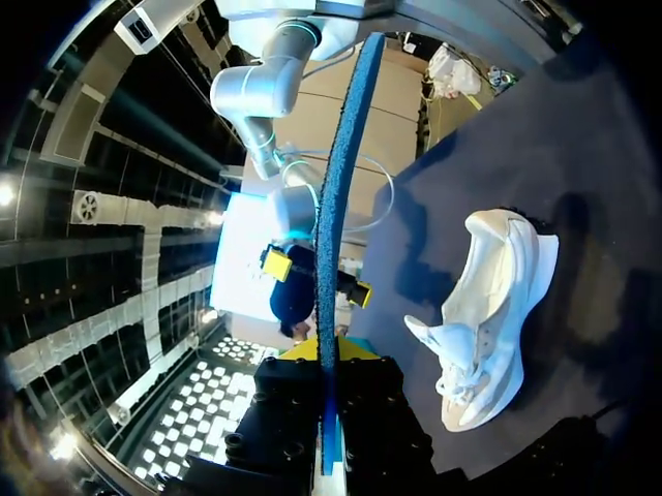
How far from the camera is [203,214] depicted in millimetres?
5604

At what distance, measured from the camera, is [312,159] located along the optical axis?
211.8cm

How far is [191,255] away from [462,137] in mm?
6643

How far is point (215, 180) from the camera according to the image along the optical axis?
5.661 m

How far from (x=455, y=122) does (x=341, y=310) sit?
2067 mm

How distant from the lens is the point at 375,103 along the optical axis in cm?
208.0

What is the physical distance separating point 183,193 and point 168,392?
544.7 centimetres

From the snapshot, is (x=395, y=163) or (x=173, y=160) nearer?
(x=395, y=163)

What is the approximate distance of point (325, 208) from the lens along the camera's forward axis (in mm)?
69

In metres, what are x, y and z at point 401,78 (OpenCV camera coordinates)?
(0.927, -2.241, 2.015)

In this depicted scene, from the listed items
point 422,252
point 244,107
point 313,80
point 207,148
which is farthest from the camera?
point 207,148

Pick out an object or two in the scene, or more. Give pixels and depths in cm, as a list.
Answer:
- shoe [487, 309]: 21.9 cm

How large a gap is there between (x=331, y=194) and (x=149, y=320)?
20.173ft

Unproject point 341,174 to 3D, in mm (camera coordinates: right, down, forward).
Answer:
(4, -25, 66)

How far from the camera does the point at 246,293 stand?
1.748m

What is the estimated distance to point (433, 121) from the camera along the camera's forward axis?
1916 millimetres

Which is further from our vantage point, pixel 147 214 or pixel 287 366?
pixel 147 214

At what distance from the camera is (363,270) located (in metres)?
1.041
